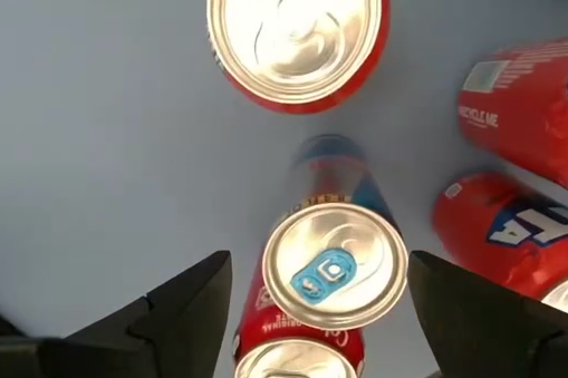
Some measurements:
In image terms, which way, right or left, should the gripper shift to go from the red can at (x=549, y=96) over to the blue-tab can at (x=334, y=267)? Left.
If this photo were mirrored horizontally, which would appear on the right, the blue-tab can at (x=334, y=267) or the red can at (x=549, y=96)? The blue-tab can.
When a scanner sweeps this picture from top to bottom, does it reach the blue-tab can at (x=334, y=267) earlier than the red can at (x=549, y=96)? No.
